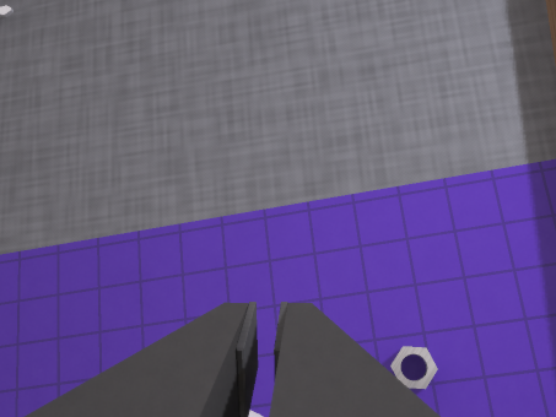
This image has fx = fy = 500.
closer one (the surface at column 507, row 347, the surface at column 15, row 204): The surface at column 507, row 347
farther from camera (the nut at column 427, row 359 vs the surface at column 416, row 163): The surface at column 416, row 163
farther object (the surface at column 478, row 263 | the surface at column 75, row 270): The surface at column 75, row 270
the surface at column 274, row 302 camera distance: 26.5 centimetres
the surface at column 519, row 330 distance to camera: 23.3 centimetres
Euclidean distance the nut at column 427, row 359 to the surface at column 507, row 347: 4.1 centimetres
